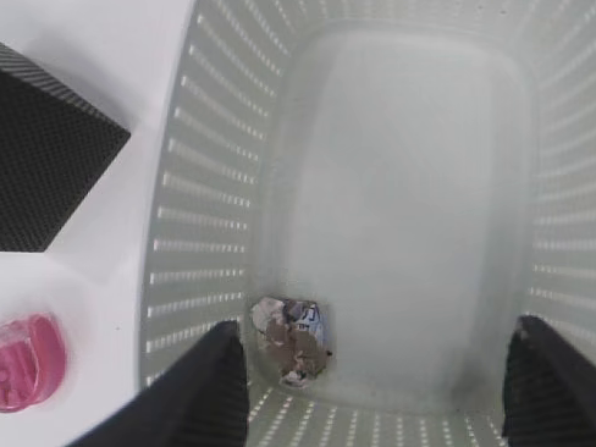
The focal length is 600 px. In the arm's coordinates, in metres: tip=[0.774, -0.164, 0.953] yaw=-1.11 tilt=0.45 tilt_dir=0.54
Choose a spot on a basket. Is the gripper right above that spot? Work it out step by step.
Basket: pixel (404, 144)
Going straight down, the gripper lands at: (378, 270)
Gap right in the picture ~ 0.013 m
Gap up in the picture ~ 0.060 m
Picture right, in the arm's axes = (cos(yaw), sin(yaw)) = (cos(-1.11), sin(-1.11)) = (0.445, -0.896)
Picture up, in the arm's axes = (-sin(yaw), cos(yaw)) = (0.896, 0.445)
Move = gap right * picture right + gap up * picture up = 0.013 * (0.445, -0.896) + 0.060 * (0.896, 0.445) = (0.060, 0.015) m
Goal = tip + move = (0.774, -0.164) + (0.060, 0.015) = (0.834, -0.149) m
Distance to move = sqrt(0.060**2 + 0.015**2) = 0.062 m
Lined up (within 0.02 m)? 0.062 >= 0.02, so no
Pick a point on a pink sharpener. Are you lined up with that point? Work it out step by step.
Pink sharpener: pixel (25, 349)
Going straight down, the gripper lands at: (378, 270)
Gap right in the picture ~ -0.157 m
Gap up in the picture ~ -0.034 m
Picture right, in the arm's axes = (cos(yaw), sin(yaw)) = (cos(-1.11), sin(-1.11)) = (0.445, -0.896)
Picture up, in the arm's axes = (-sin(yaw), cos(yaw)) = (0.896, 0.445)
Move = gap right * picture right + gap up * picture up = -0.157 * (0.445, -0.896) + (-0.034) * (0.896, 0.445) = (-0.100, 0.126) m
Goal = tip + move = (0.774, -0.164) + (-0.100, 0.126) = (0.674, -0.038) m
Distance to move = sqrt((-0.100)**2 + 0.126**2) = 0.161 m
Lined up (within 0.02 m)? 0.161 >= 0.02, so no
